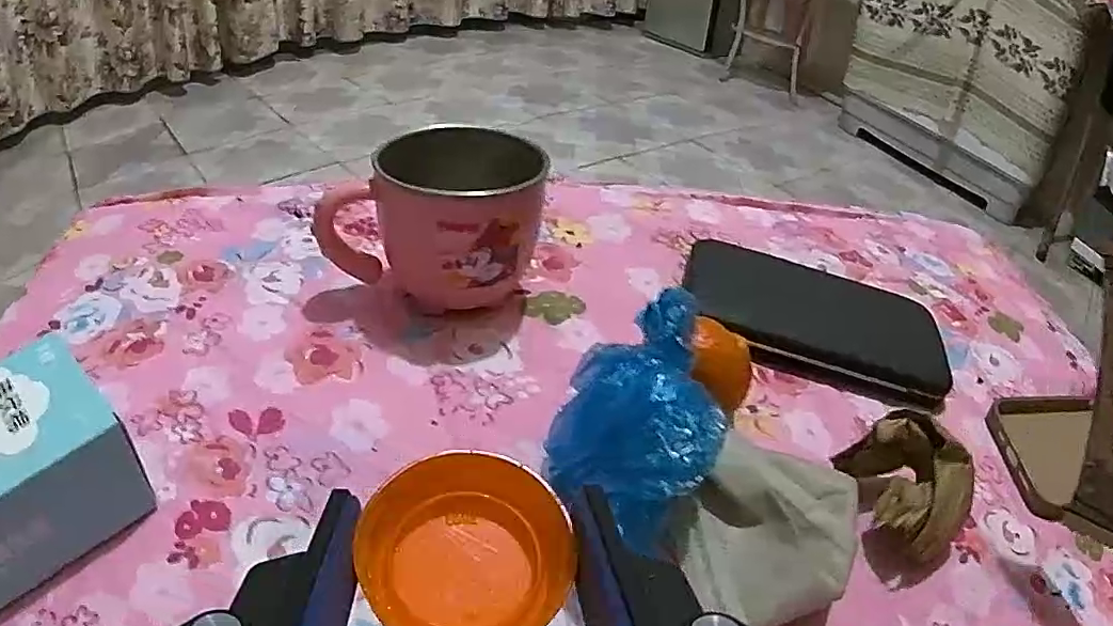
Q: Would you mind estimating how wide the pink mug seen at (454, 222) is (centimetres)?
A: roughly 9.2 centimetres
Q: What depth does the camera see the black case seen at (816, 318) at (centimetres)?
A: roughly 29.8 centimetres
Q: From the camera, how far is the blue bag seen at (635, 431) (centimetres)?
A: roughly 19.1 centimetres
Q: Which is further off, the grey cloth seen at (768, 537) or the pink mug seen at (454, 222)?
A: the pink mug
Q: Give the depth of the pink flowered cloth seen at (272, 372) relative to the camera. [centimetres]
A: roughly 27.9 centimetres
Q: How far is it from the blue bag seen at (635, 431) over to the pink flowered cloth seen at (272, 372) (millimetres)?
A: roughly 161 millimetres
